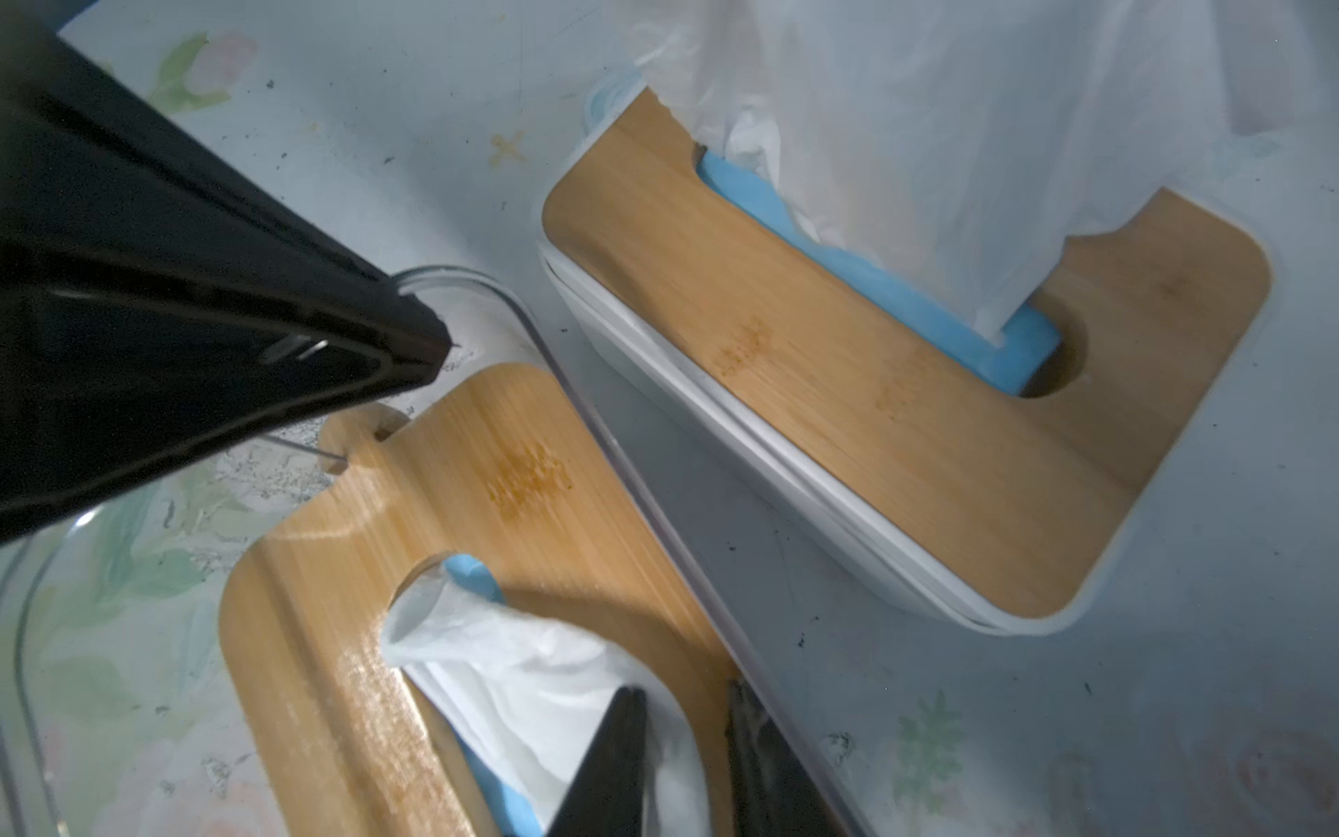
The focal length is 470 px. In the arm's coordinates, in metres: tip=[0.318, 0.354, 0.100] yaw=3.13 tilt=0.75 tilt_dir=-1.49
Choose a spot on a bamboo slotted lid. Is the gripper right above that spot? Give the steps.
Bamboo slotted lid: pixel (463, 508)
Where the gripper would land: (680, 697)
Error right in the picture: about -0.059 m
Error up in the picture: about 0.038 m
Picture right, in the arm's axes = (cos(yaw), sin(yaw)) = (cos(3.13), sin(3.13)) = (-1.000, 0.012)
Picture up, in the arm's axes = (-sin(yaw), cos(yaw)) = (-0.012, -1.000)
Move = error right * picture right + error up * picture up = -0.059 * (-1.000, 0.012) + 0.038 * (-0.012, -1.000) = (0.059, -0.039) m
Target = tip + move = (0.318, 0.354) + (0.059, -0.039) = (0.377, 0.315) m
Length of the move = sqrt(0.059^2 + (-0.039)^2) = 0.071 m
Lined up (within 0.02 m)? 0.071 >= 0.02, so no
